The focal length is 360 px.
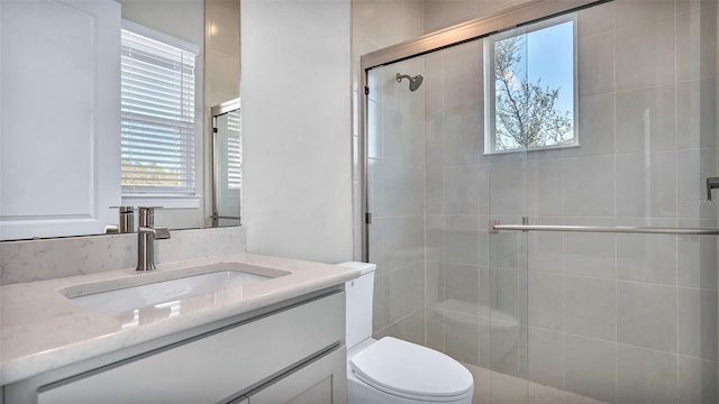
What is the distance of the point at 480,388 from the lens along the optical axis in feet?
5.82

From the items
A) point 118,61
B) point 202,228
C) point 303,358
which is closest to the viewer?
point 303,358

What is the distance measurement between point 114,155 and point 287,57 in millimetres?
843

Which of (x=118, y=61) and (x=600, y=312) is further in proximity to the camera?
(x=600, y=312)

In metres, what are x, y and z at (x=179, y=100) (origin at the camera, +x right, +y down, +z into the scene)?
(-0.59, -0.33, 1.16)

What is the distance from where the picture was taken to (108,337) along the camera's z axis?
1.66ft

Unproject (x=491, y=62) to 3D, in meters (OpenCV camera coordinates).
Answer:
(0.62, -0.66, 1.69)

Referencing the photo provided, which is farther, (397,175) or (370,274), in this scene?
(397,175)

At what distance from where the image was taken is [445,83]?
1.82 m

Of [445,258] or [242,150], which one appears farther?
[445,258]

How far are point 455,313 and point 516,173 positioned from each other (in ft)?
2.56

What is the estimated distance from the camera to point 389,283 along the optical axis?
6.48ft

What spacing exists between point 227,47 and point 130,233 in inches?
29.0

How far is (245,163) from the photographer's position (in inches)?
54.0

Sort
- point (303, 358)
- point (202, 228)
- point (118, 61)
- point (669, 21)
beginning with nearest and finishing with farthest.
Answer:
point (303, 358), point (118, 61), point (202, 228), point (669, 21)

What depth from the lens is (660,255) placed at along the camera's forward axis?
5.35ft

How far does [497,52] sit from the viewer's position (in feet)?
5.48

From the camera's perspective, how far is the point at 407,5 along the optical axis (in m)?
2.25

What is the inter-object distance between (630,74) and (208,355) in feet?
6.77

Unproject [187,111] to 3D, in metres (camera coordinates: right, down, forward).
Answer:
(-0.57, -0.30, 1.18)

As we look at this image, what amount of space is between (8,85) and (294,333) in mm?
875

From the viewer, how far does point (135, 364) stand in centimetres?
55

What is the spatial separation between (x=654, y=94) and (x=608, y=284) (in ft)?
3.01
